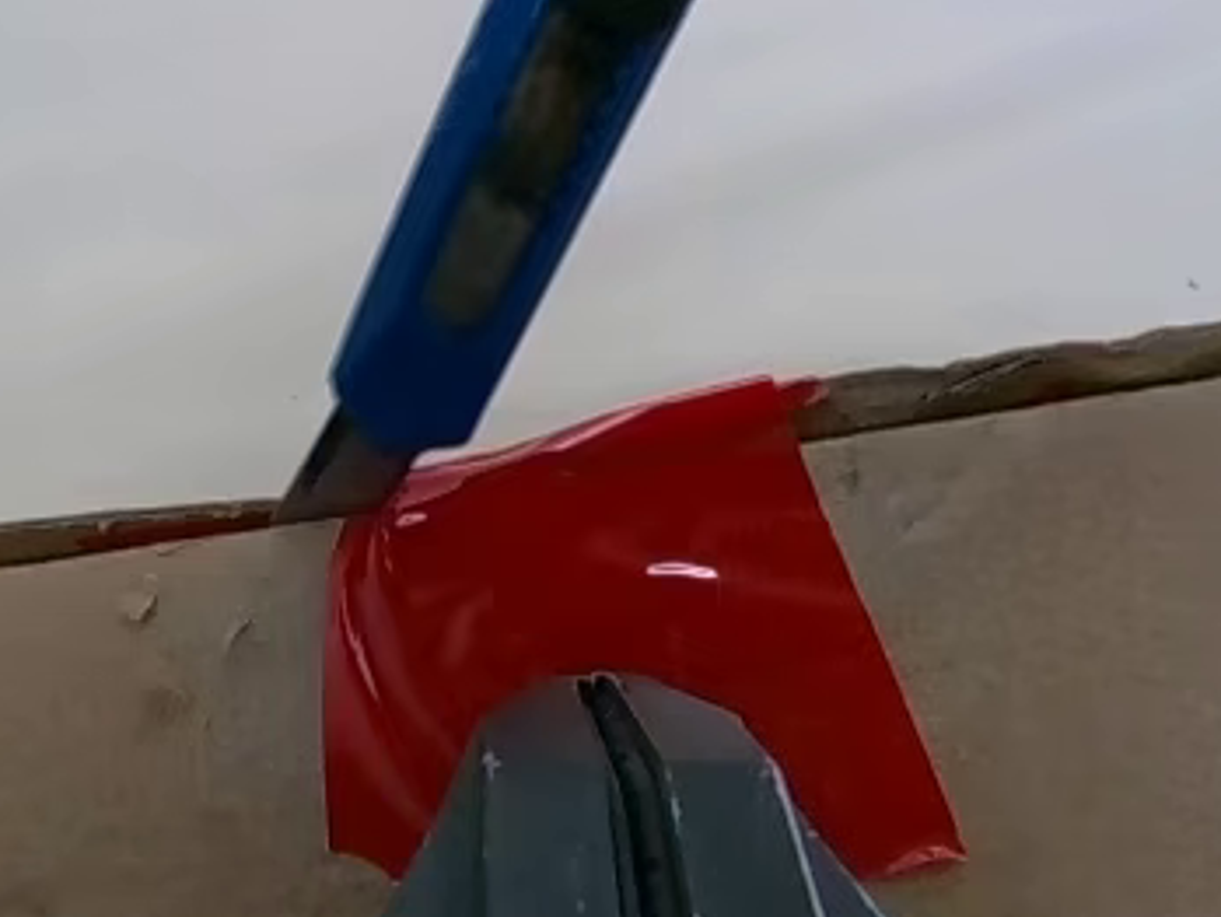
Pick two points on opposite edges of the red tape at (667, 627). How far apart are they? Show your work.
Physical size: about 4.4 cm
Edges: (329, 629), (871, 626)
Apparent size = sqrt((871 - 329)^2 + (629 - 626)^2) = 542 px
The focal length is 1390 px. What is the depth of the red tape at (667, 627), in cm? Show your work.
Depth = focal length * physical size / apparent size = 1390 * 4.4 / 542 = 11.3 cm
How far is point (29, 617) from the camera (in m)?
0.122
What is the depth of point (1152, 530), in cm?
11.5
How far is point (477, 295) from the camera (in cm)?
11.2
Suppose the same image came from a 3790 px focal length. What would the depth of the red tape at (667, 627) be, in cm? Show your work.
Depth = focal length * physical size / apparent size = 3790 * 4.4 / 542 = 30.8 cm
